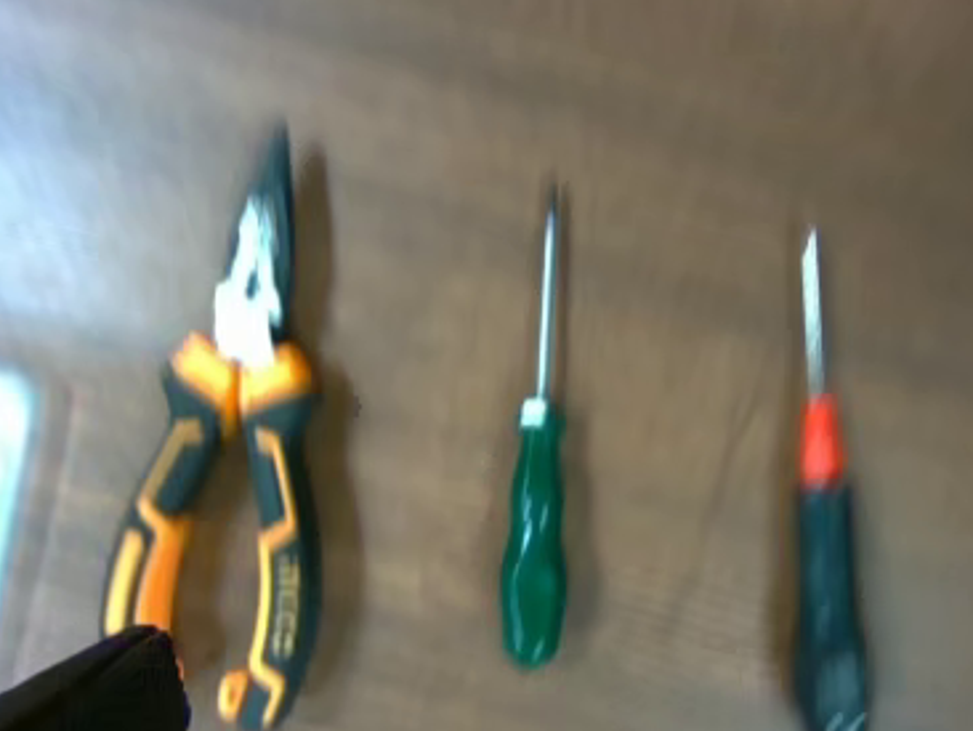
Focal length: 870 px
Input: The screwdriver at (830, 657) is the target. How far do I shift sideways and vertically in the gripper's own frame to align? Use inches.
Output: The in-plane displacement from the gripper axis to the screwdriver at (830, 657) amounts to 2.5 in to the right and 4.0 in down.
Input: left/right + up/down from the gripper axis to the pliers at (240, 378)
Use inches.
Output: The sideways and vertical offset from the gripper's axis to the pliers at (240, 378) is 3.8 in to the left and 1.2 in down.
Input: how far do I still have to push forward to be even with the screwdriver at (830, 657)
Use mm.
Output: 110 mm.
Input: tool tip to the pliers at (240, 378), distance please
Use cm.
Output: The fingertips are 16.9 cm from the pliers at (240, 378).
